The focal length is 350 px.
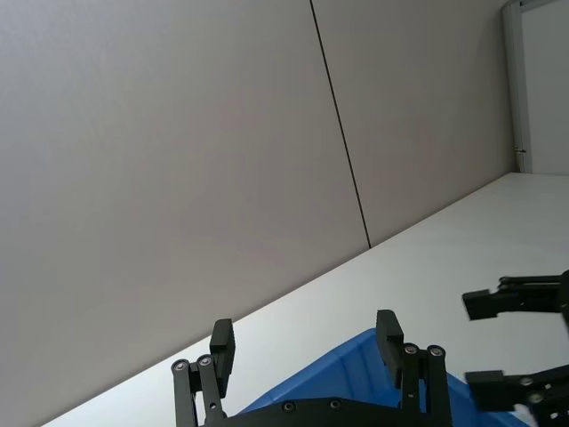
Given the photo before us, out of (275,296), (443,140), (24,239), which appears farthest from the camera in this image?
(443,140)

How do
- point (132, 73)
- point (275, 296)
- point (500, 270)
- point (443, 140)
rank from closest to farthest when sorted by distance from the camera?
point (132, 73)
point (500, 270)
point (275, 296)
point (443, 140)

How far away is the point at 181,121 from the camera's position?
1.544ft

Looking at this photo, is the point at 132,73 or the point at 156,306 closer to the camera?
the point at 132,73

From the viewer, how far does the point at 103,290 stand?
1.468ft

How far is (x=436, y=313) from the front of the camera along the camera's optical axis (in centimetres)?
43.5

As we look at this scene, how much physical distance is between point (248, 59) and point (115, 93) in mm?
186

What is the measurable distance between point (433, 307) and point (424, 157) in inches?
12.68

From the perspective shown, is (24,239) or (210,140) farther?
(210,140)

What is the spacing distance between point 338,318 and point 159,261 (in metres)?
0.256

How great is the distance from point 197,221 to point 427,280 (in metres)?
0.339

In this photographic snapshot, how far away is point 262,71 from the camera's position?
0.511m

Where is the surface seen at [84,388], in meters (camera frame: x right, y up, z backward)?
(-0.262, -0.235, -0.452)

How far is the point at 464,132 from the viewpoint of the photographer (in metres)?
0.699

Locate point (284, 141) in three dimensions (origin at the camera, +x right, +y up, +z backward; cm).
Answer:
(-0.3, 10.2, -54.1)

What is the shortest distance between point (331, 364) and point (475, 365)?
0.157 m

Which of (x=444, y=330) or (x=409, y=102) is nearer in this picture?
(x=444, y=330)

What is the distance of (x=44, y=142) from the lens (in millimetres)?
406

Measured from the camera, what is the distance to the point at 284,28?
1.691 feet

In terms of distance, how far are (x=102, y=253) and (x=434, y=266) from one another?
468 millimetres

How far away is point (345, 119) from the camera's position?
0.582 meters

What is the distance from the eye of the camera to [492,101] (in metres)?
0.716

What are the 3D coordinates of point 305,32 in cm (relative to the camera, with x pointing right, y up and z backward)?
(3.0, 26.7, -53.0)
